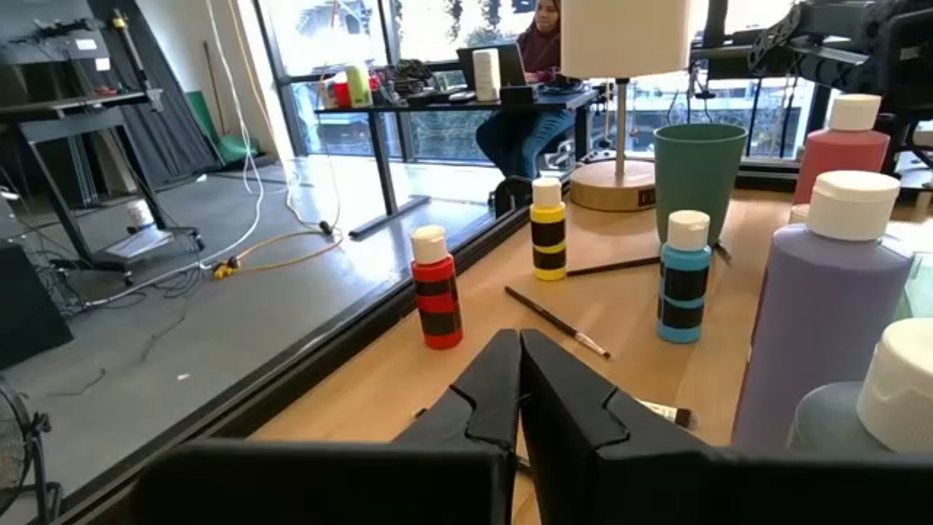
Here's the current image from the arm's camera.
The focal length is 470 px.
(1) Horizontally in the photo, is the path from the white cap near 853,199 to the yellow bottle near 548,226 to the right or to the left?
Options: right | left
Solution: left
(2) From the red paint bottle near 432,267 to the yellow bottle near 548,226: what is the 3D move in camera-relative left/right, up/down and forward/back?
Options: left: 104 millimeters, up: 39 millimeters, forward: 90 millimeters | left: 104 millimeters, down: 39 millimeters, forward: 90 millimeters | right: 104 millimeters, up: 39 millimeters, forward: 90 millimeters | right: 104 millimeters, down: 39 millimeters, forward: 90 millimeters
Solution: right: 104 millimeters, up: 39 millimeters, forward: 90 millimeters
(3) Does a 200 millimeters forward stroke of the gripper leave the fingertips short of the white cap near 853,199?
Options: Yes | No
Solution: No
